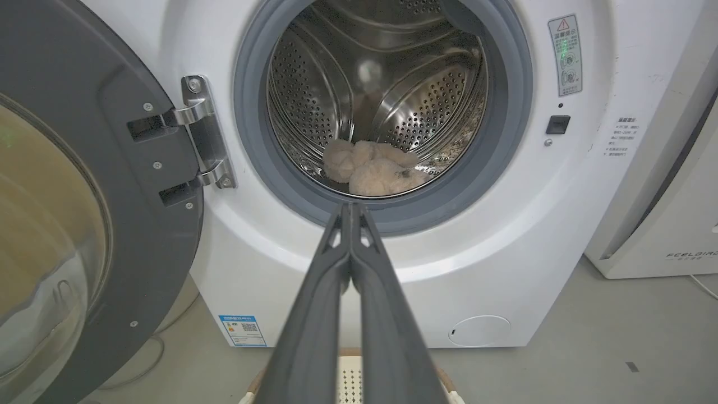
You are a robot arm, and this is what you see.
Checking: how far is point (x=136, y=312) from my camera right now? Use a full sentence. As far as I can tell, point (x=136, y=312) is 0.312 m from the camera.
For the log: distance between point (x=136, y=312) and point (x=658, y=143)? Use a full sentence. The direct distance between point (x=136, y=312) and point (x=658, y=143) works out to 0.942 m.
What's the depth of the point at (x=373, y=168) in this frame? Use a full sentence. The camera sees the point at (x=373, y=168) at a depth of 0.545 m.
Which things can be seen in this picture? In view are an open white washing machine, its round door, a metal drum, some soft beige items, stickers on the machine and a dark gripper.
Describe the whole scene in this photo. A white front-loading appliance stands on a grey floor with its round door swung open to the left. Soft, pale beige items lie at the bottom of its shiny metal drum. A dark gripper points toward the opening from the bottom of the view.
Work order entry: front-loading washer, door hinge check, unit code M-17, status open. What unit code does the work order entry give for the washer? The unit code given for the washer is M-17.
